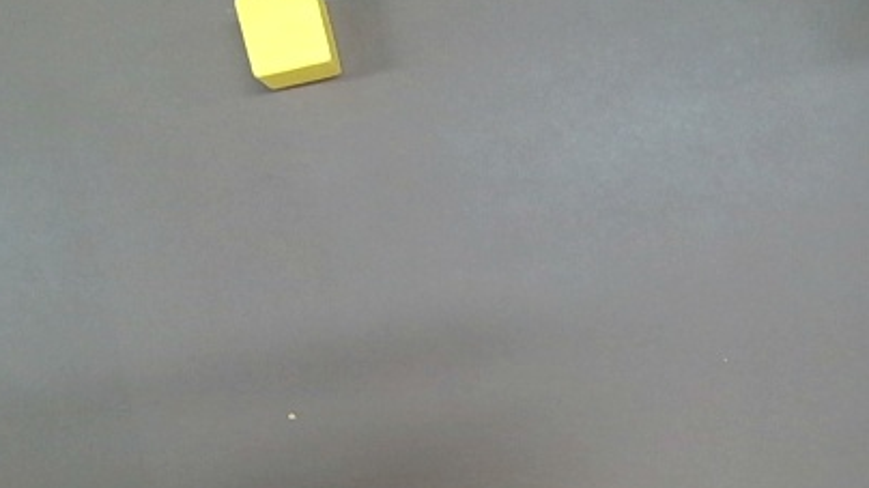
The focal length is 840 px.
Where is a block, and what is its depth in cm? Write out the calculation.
Location: (287, 37)
Opposite edges: (243, 47), (331, 25)
Span in pixels = √((331 - 243)² + (47 - 25)²) = 91 px
Physical span ≈ 5.5 cm
Distance = focal length × physical span / span in pixels = 840 × 5.5 / 91 = 50.8 cm
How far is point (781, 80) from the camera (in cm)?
55.6
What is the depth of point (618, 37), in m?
0.552
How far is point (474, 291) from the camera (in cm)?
57.5
